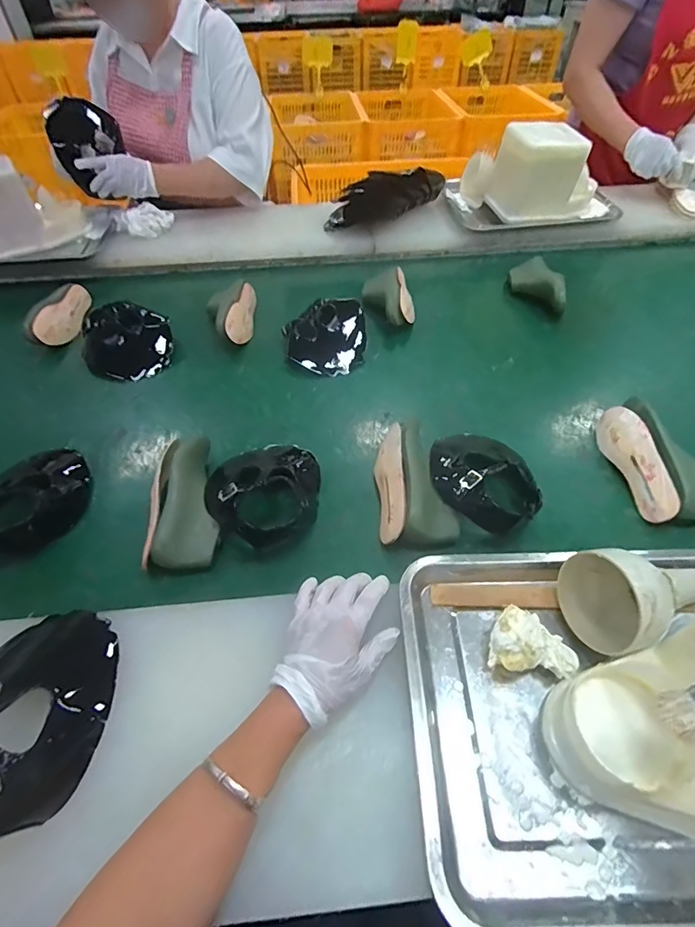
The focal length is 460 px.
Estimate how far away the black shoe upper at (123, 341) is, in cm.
83.3
